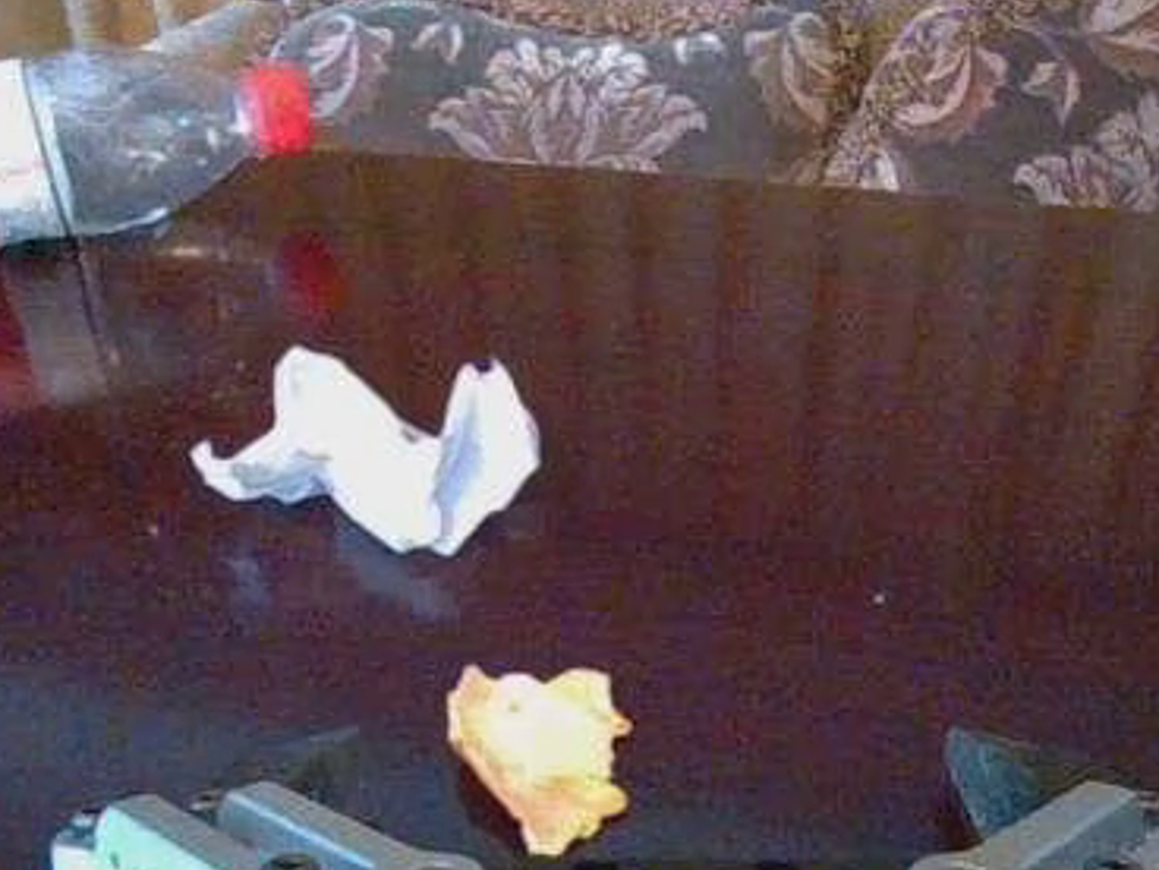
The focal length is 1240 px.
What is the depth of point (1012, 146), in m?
1.252
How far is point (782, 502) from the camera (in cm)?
29.2
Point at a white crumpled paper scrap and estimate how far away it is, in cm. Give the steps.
Location: (376, 458)
Opposite edges: (251, 443), (540, 463)
Size in pixels = sqrt((540 - 251)^2 + (463 - 443)^2) = 290 px
Physical size ≈ 6.7 cm
Depth = focal length * physical size / size in pixels = 1240 * 6.7 / 290 = 28.6 cm
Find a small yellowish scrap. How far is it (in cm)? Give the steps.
Location: (540, 754)
Opposite edges: (459, 760), (614, 764)
Size in pixels = sqrt((614 - 459)^2 + (764 - 760)^2) = 155 px
Physical size ≈ 2.8 cm
Depth = focal length * physical size / size in pixels = 1240 * 2.8 / 155 = 22.4 cm
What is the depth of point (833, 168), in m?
1.352
